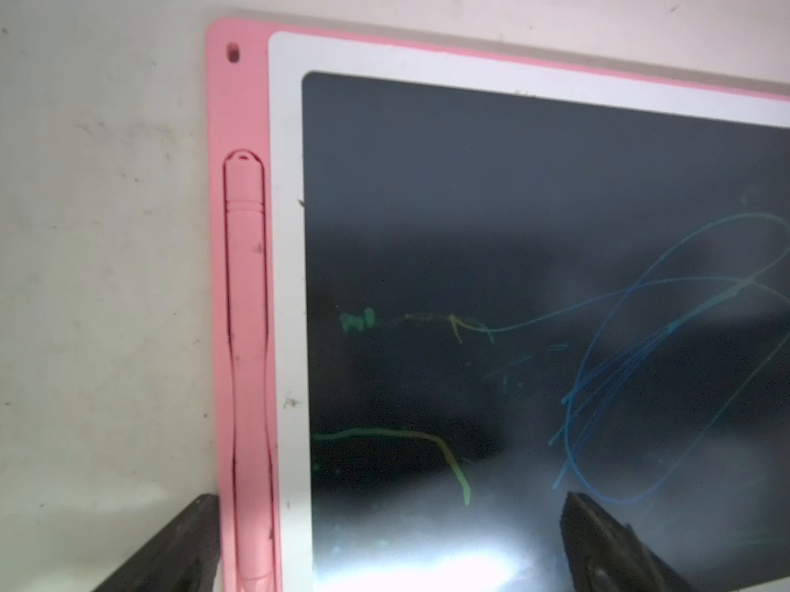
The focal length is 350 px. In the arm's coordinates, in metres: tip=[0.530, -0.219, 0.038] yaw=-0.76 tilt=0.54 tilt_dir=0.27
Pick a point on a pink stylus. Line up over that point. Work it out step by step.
Pink stylus: at (241, 169)
Where the gripper would land: (375, 495)
Gap right in the image ≈ -0.036 m
Gap up in the image ≈ 0.084 m
Image right, in the arm's axes = (cos(yaw), sin(yaw)) = (cos(-0.76), sin(-0.76)) = (0.725, -0.689)
Image up, in the arm's axes = (-sin(yaw), cos(yaw)) = (0.689, 0.725)
Move = gap right × image right + gap up × image up = -0.036 × (0.725, -0.689) + 0.084 × (0.689, 0.725) = (0.032, 0.086) m
Goal = tip + move = (0.530, -0.219) + (0.032, 0.086) = (0.562, -0.133) m
Distance to move = √(0.032² + 0.086²) = 0.092 m
Already lined up (within 0.02 m)? 0.092 ≥ 0.02, so no
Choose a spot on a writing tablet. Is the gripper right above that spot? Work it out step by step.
Writing tablet: at (566, 253)
Where the gripper would land: (375, 495)
Gap right in the image ≈ 0.059 m
Gap up in the image ≈ 0.067 m
Image right, in the arm's axes = (cos(yaw), sin(yaw)) = (cos(-0.76), sin(-0.76)) = (0.725, -0.689)
Image up, in the arm's axes = (-sin(yaw), cos(yaw)) = (0.689, 0.725)
Move = gap right × image right + gap up × image up = 0.059 × (0.725, -0.689) + 0.067 × (0.689, 0.725) = (0.089, 0.008) m
Goal = tip + move = (0.530, -0.219) + (0.089, 0.008) = (0.619, -0.211) m
Distance to move = √(0.089² + 0.008²) = 0.089 m
Lined up (within 0.02 m)? 0.089 ≥ 0.02, so no
